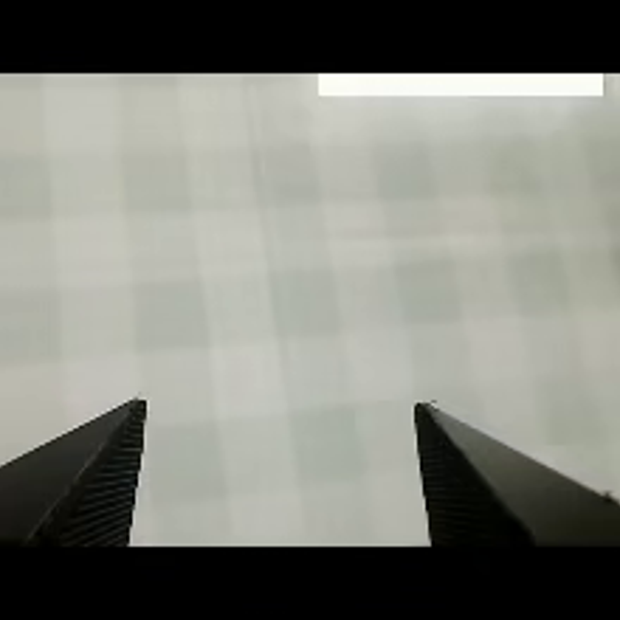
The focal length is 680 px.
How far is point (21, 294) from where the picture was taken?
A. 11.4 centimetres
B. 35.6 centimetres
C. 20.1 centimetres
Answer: B.
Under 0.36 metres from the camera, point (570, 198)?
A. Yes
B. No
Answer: B.
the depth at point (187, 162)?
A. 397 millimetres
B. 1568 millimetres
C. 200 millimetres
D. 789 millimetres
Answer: A.
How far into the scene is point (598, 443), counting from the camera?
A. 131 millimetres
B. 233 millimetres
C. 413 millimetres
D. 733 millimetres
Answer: C.
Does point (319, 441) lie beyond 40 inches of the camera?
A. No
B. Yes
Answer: A.
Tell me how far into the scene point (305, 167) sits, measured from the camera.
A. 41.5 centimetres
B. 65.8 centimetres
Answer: A.
